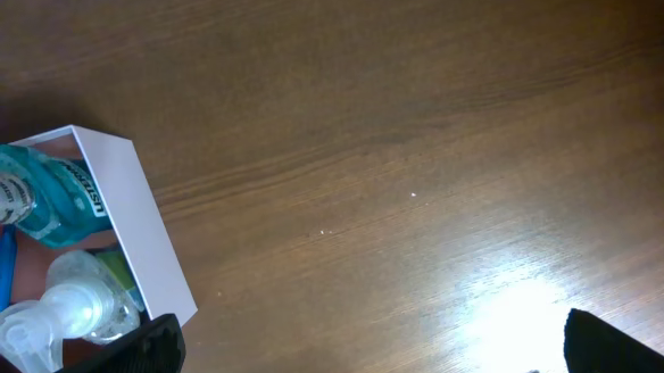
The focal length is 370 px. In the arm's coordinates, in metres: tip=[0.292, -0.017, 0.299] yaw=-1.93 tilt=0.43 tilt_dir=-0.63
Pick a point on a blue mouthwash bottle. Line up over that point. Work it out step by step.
Blue mouthwash bottle: at (51, 205)
Going straight down, the gripper lands at: (326, 227)
Error right in the image ≈ -0.188 m
Error up in the image ≈ 0.028 m
Image right, in the arm's axes = (cos(yaw), sin(yaw)) = (cos(-1.93), sin(-1.93)) = (-0.352, -0.936)
Image up, in the arm's axes = (-sin(yaw), cos(yaw)) = (0.936, -0.352)
Move = error right × image right + error up × image up = -0.188 × (-0.352, -0.936) + 0.028 × (0.936, -0.352) = (0.092, 0.166) m
Goal = tip + move = (0.292, -0.017) + (0.092, 0.166) = (0.384, 0.149) m
Length of the move = √(0.092² + 0.166²) = 0.190 m
Lined up before the move (within 0.02 m)? 0.190 ≥ 0.02, so no
